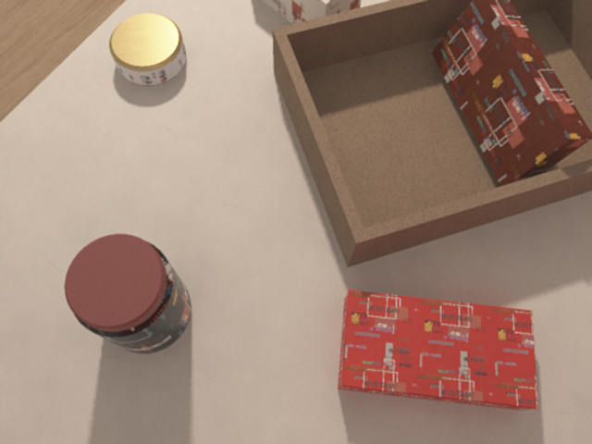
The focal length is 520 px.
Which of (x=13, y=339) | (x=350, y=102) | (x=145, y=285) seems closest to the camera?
(x=145, y=285)

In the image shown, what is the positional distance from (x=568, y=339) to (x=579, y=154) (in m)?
0.22

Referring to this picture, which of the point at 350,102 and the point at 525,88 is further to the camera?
the point at 350,102

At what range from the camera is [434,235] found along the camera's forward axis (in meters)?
0.54

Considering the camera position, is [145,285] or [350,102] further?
[350,102]

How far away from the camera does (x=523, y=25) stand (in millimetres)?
556

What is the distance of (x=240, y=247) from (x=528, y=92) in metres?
0.33

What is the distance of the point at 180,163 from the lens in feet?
1.94

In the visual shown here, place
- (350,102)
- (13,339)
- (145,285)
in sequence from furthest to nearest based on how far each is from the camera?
1. (350,102)
2. (13,339)
3. (145,285)

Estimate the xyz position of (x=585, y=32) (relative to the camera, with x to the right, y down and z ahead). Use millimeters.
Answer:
(348, -228, 630)

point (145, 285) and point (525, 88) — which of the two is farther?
point (525, 88)

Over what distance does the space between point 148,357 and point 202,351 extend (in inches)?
2.05

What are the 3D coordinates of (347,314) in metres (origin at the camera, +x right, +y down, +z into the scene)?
(0.048, 0.086, 0.491)

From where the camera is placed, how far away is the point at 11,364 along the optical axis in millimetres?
504

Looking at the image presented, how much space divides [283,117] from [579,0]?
38.0 cm

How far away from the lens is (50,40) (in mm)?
1471

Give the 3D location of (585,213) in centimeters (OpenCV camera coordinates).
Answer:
(32.0, -1.0, 57.7)

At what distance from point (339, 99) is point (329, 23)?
8.8 cm

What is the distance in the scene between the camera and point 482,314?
1.618 feet

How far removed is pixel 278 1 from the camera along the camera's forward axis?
2.144 ft

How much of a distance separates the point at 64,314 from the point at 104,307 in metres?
0.15

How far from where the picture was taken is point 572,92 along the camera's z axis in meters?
0.63

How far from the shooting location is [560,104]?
0.51 m
